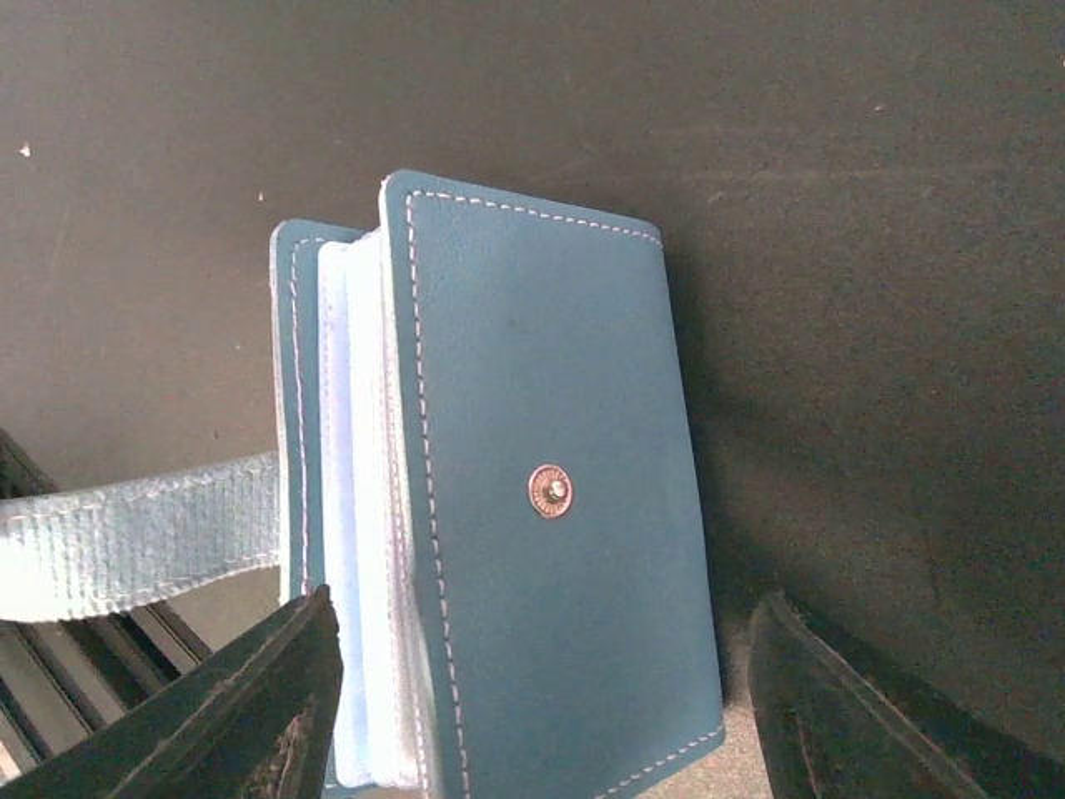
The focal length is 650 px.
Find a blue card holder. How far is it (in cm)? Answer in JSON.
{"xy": [556, 658], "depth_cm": 10.5}
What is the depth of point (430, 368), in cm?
10.0
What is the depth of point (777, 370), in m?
0.14
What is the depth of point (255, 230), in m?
0.21
